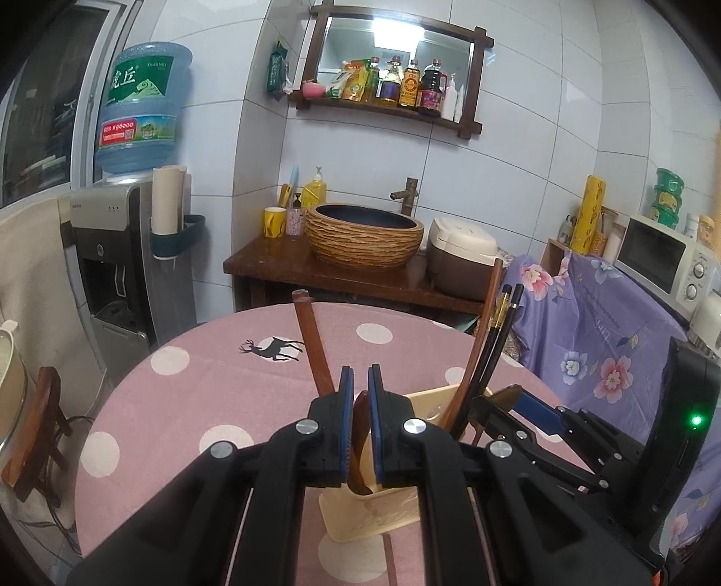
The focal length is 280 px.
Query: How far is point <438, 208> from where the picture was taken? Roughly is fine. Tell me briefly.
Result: The depth is 1.09 m.
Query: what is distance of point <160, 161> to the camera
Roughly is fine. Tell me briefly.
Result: Its depth is about 0.54 m.
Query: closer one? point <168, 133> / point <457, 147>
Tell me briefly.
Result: point <168, 133>
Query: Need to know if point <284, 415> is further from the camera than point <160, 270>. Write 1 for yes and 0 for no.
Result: 0
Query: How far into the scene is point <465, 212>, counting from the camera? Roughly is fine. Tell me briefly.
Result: About 1.08 m.
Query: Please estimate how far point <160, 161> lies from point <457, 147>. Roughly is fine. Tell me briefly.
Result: I'd say 1.07 m.
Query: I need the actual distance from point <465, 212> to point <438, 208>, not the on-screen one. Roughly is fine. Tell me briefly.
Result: They're about 0.12 m apart.
